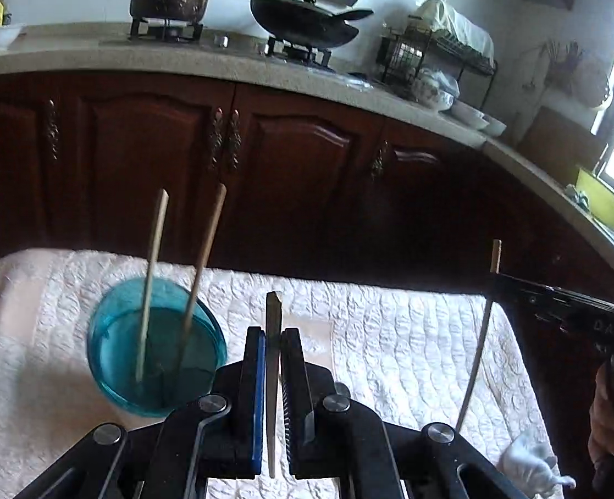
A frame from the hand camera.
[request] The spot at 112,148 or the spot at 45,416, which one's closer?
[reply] the spot at 45,416
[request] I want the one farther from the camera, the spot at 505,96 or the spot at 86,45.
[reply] the spot at 505,96
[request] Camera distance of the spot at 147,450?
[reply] 6.0 centimeters
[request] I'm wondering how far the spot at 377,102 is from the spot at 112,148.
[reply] 65.0 centimeters
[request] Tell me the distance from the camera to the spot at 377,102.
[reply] 78.2 centimeters
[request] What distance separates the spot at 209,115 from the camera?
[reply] 70.2 centimeters
